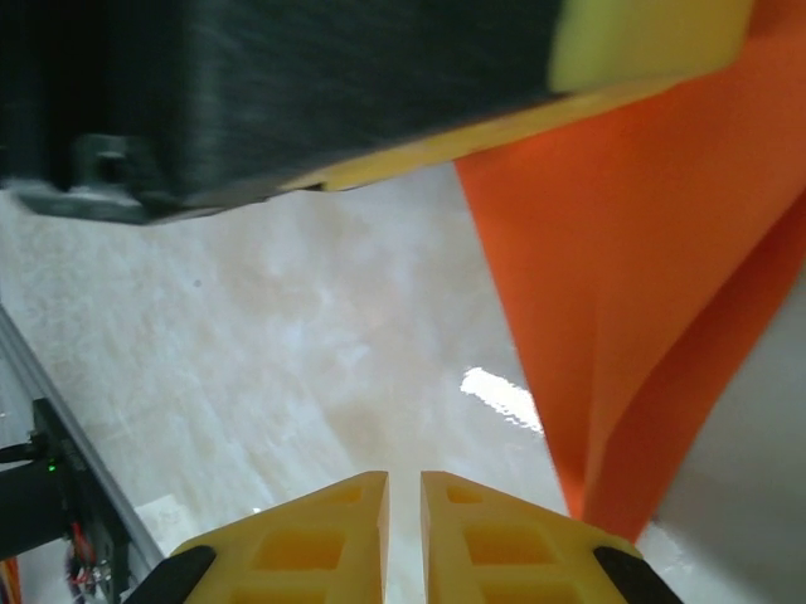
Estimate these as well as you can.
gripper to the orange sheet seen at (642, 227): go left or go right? right
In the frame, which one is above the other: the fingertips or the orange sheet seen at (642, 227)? the orange sheet seen at (642, 227)
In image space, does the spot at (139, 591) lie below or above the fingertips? below
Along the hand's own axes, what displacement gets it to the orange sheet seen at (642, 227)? 4.2 cm right; 4.7 cm up; 1.7 cm forward
